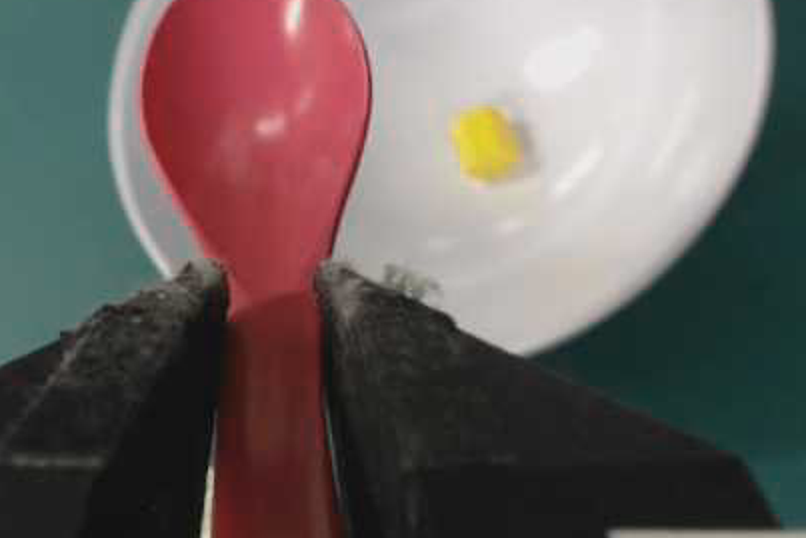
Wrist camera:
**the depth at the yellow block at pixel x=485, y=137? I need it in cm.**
The depth is 33.4 centimetres.

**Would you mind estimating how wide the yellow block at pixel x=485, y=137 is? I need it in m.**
About 0.017 metres across.

